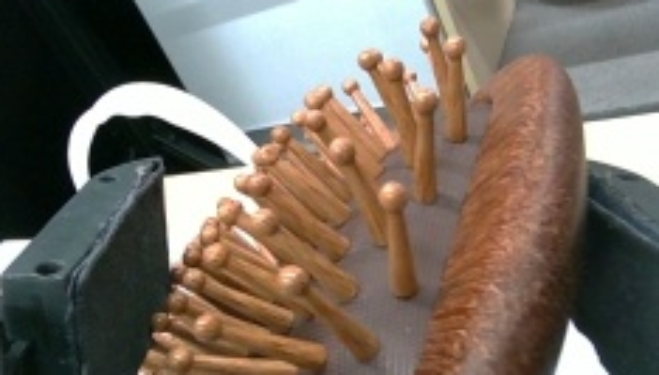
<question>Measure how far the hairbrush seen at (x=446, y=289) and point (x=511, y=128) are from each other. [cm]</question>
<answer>2 cm</answer>
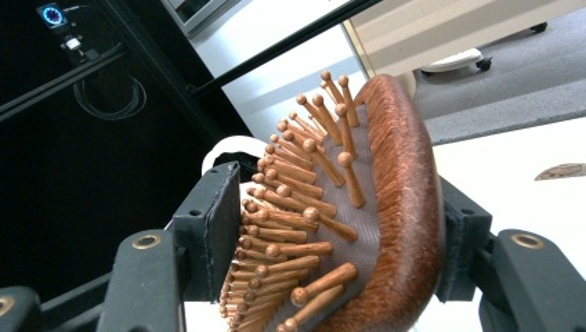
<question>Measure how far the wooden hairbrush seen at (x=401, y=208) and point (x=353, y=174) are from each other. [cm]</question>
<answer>2 cm</answer>
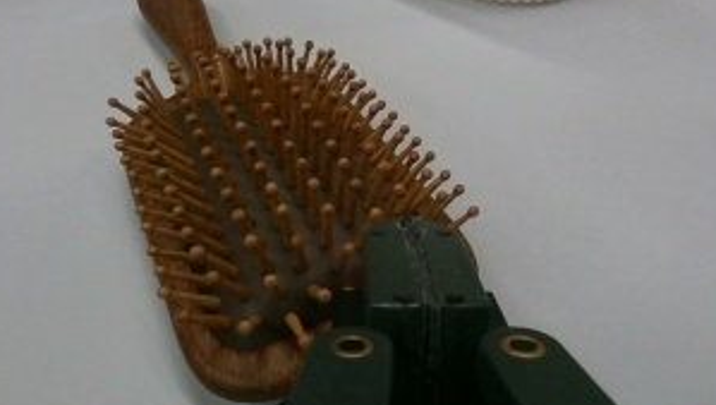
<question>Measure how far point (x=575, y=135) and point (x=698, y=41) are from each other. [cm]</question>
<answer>12 cm</answer>
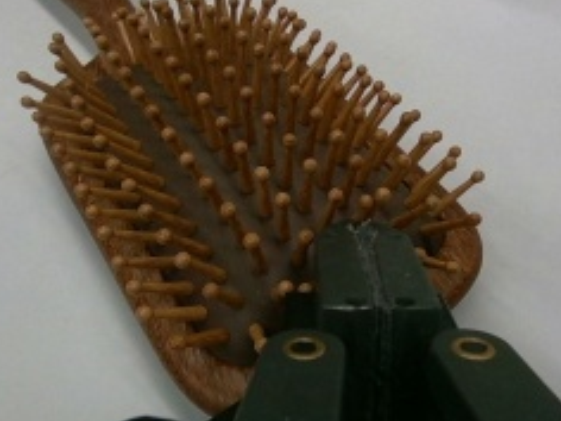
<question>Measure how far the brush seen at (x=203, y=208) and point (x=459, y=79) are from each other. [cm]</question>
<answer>11 cm</answer>
